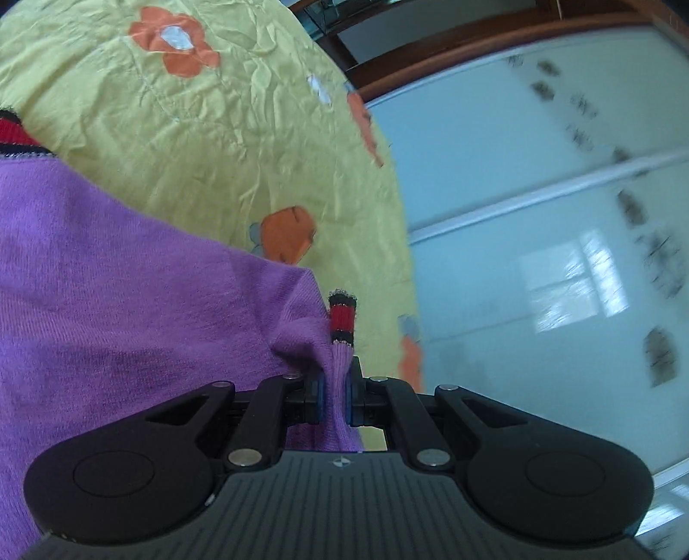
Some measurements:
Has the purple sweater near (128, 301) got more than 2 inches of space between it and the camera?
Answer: Yes.
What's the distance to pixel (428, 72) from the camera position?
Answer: ~43.0 inches.
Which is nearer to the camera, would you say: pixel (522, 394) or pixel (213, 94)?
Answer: Pixel (213, 94).
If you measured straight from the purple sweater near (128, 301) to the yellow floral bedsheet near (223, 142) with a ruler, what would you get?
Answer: ~5.9 inches.
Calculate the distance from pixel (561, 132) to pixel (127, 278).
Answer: ~42.3 inches.
